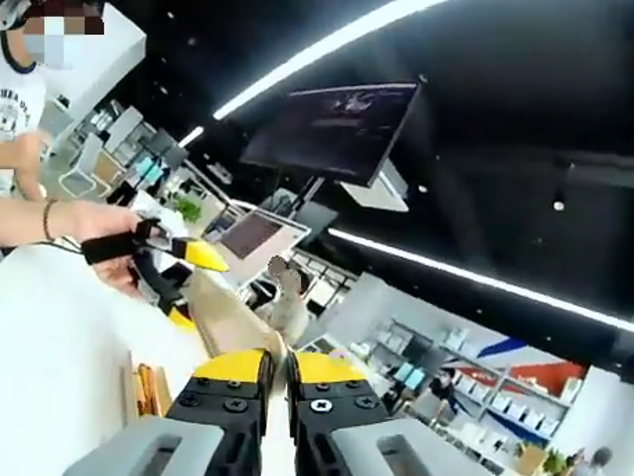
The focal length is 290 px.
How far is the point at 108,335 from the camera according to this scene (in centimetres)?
30.1

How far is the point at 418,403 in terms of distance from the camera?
12.253 ft

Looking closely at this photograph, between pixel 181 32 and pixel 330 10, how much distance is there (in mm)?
2657

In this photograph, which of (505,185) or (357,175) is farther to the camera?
(505,185)

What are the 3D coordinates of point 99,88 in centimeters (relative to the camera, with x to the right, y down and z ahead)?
(-375.2, -261.5, 357.8)

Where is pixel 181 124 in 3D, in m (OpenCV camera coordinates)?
(-2.675, -2.268, 5.077)

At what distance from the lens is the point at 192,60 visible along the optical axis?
12.171ft

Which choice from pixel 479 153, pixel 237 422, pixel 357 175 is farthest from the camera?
pixel 479 153

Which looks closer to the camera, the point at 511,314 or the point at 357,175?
the point at 357,175

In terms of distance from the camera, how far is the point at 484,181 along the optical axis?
8.760ft

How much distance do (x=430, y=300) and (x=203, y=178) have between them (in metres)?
4.988

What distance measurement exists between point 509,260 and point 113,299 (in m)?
4.128

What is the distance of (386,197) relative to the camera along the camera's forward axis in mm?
3494

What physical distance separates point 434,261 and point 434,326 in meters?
1.548

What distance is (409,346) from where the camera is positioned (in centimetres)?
371.5

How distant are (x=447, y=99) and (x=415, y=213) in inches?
74.16

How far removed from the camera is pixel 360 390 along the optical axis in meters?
0.080

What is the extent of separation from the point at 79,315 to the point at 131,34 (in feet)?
17.791

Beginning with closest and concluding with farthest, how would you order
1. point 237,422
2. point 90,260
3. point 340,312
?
point 237,422, point 90,260, point 340,312

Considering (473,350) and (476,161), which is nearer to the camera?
(476,161)

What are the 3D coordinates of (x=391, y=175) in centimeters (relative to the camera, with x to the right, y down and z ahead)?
(86.9, -70.0, 323.7)

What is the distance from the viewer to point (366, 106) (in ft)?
2.555

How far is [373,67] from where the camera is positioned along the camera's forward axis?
7.830ft
